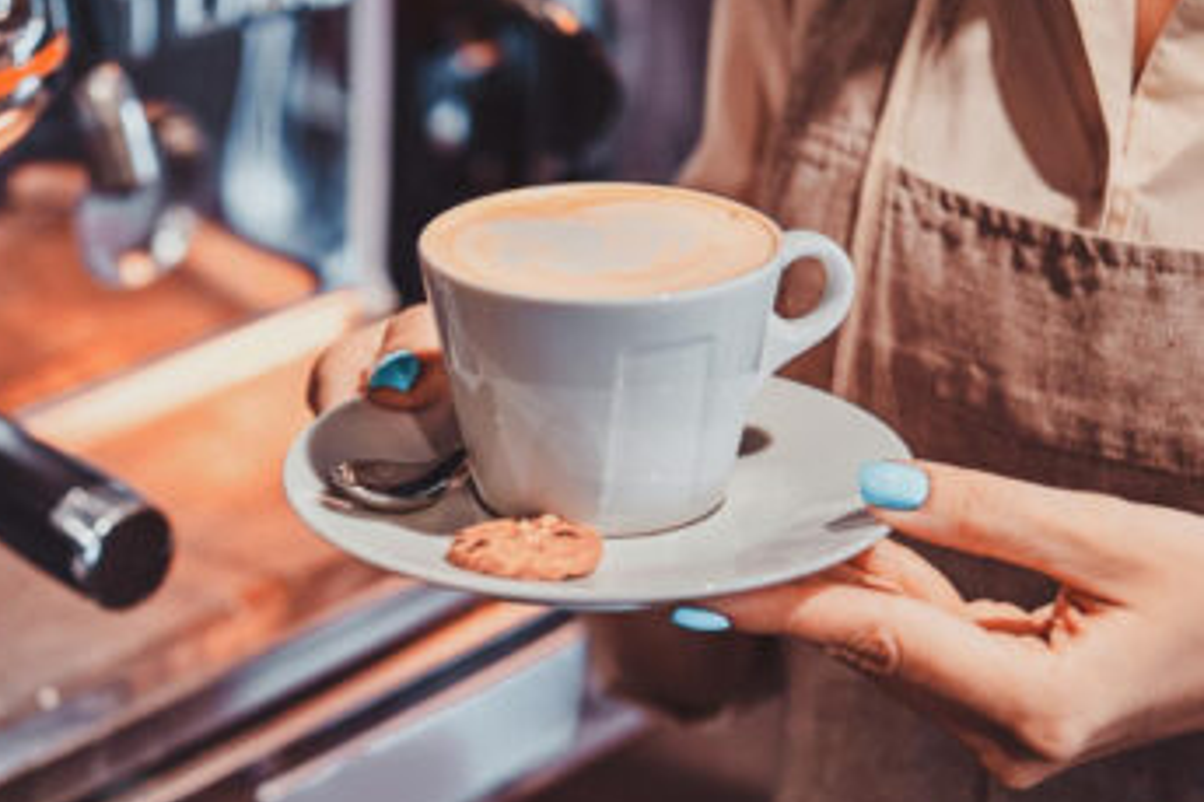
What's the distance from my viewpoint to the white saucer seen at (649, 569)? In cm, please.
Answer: 94.6
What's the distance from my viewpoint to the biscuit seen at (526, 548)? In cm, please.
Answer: 93.4
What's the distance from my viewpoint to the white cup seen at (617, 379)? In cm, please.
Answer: 92.6
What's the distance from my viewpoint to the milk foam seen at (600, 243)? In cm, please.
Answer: 94.4
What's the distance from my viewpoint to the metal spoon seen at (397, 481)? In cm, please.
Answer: 98.0
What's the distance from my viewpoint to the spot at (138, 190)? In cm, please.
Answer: 122.8
